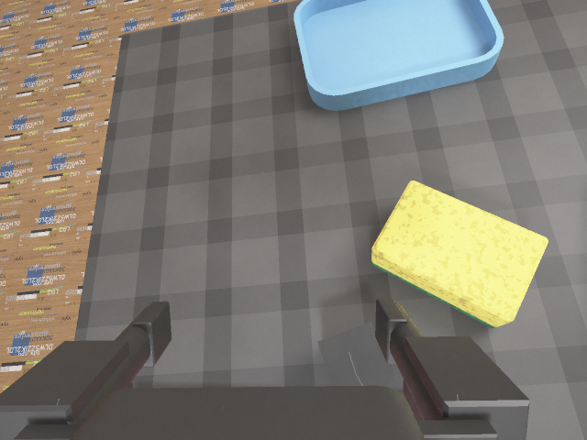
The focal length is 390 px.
In this image, the depth of the spot at x=309, y=298 is roughly 0.270 metres.
Only counting the approach direction, the tray located at x=393, y=47 is forward of the fingertip plane by 0.198 metres.
The in-plane displacement between the gripper axis and the spot at x=160, y=89 amounts to 0.118 metres to the left and 0.131 metres up.
The spot at x=175, y=219 appears at a camera distance of 0.312 metres.
The forward offset of the sponge located at x=459, y=254 from the gripper's fingertips along the gripper's pointing direction is 0.064 metres.
To line the gripper up with the spot at x=309, y=298, it needs to move 0.020 metres to the right.
The lateral offset of the sponge located at x=459, y=254 from the gripper fingertips is 0.107 metres to the right.
